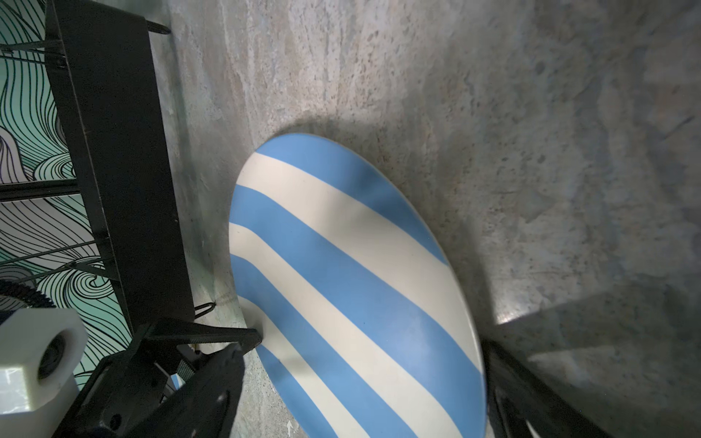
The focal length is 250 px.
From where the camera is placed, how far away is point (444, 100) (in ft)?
0.28

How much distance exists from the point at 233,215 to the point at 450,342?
0.570 feet

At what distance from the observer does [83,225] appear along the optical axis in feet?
2.28

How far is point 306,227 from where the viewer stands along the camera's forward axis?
0.14m

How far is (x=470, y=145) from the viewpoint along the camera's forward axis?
8.4 cm

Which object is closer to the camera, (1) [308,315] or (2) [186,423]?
(2) [186,423]

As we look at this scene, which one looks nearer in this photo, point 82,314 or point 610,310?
point 610,310

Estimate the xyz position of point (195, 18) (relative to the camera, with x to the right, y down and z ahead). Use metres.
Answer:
(-0.127, -0.142, 0.189)

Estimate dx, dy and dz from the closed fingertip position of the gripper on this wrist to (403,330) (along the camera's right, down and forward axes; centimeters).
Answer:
(2.0, -0.3, 1.5)

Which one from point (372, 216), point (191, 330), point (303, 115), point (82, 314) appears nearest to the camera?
point (372, 216)

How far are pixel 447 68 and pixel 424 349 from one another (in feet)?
0.33

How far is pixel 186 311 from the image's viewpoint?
0.26m

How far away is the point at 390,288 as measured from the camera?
4.30 inches

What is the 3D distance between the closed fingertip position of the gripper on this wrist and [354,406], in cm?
7.4

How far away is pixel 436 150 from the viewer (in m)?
0.09

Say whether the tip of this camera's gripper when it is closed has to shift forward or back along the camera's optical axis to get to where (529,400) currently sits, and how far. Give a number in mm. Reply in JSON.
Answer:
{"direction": "back", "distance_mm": 24}

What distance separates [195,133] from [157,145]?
0.105 ft

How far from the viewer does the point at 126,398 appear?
16.2 cm

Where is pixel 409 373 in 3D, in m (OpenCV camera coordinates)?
(0.022, 0.067, 0.111)

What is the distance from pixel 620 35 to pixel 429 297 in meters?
0.09

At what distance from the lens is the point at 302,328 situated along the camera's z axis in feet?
0.54

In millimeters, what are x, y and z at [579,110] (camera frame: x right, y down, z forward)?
(58, -26, 66)

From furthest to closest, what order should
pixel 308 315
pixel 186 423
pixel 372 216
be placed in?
pixel 308 315
pixel 372 216
pixel 186 423

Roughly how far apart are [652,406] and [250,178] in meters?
0.20

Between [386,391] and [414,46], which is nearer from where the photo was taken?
[414,46]

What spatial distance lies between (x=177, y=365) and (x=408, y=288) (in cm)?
21.3

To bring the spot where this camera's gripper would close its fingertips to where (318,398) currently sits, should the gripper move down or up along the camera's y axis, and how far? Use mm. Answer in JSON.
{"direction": "down", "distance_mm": 68}
